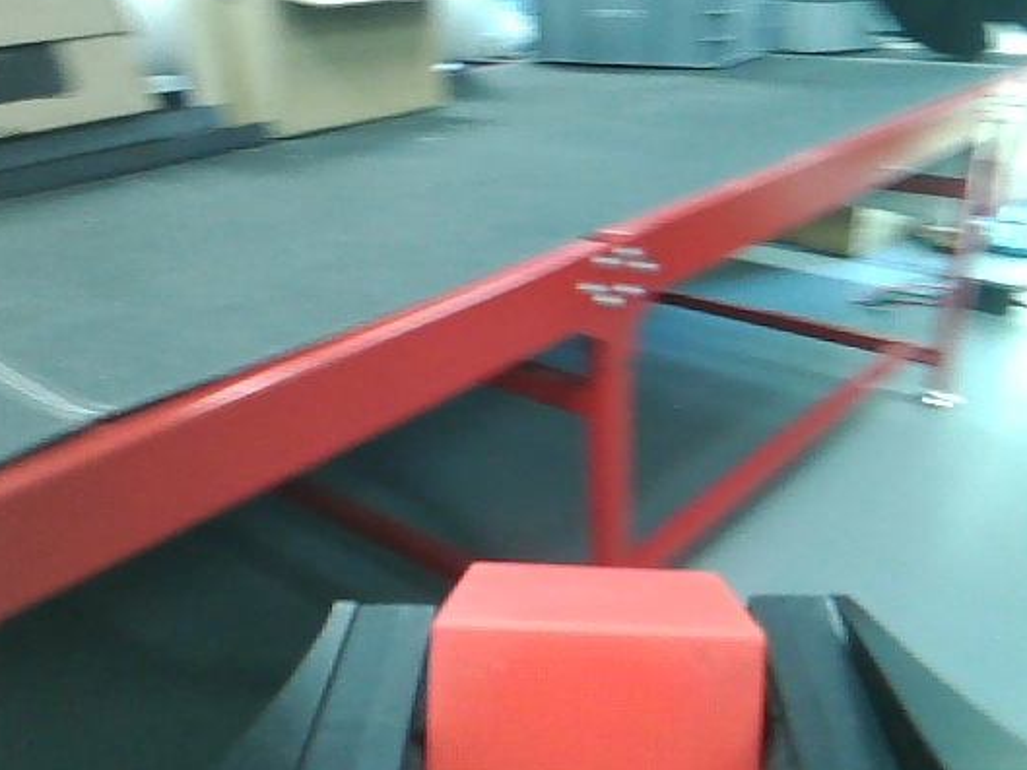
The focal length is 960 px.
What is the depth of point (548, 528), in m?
1.906
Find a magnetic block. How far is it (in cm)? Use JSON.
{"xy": [595, 701], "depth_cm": 9.7}
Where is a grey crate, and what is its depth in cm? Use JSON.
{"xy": [608, 18], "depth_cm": 242.9}
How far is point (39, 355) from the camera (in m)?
0.878
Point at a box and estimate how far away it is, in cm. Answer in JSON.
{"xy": [290, 61], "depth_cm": 168.3}
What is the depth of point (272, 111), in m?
1.701
